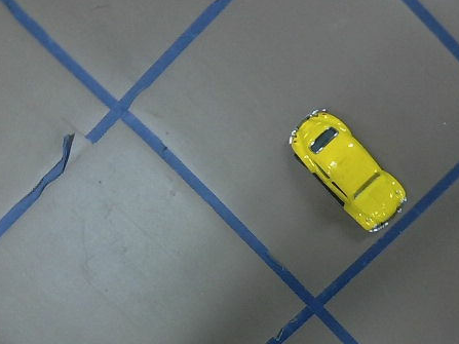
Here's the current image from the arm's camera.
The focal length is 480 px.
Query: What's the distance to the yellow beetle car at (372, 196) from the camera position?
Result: 38.6 cm
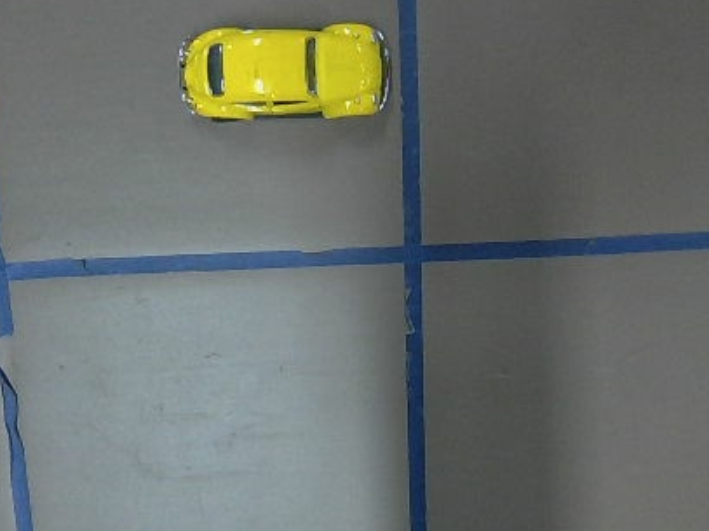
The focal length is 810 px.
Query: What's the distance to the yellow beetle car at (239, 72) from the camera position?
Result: 41.8 cm
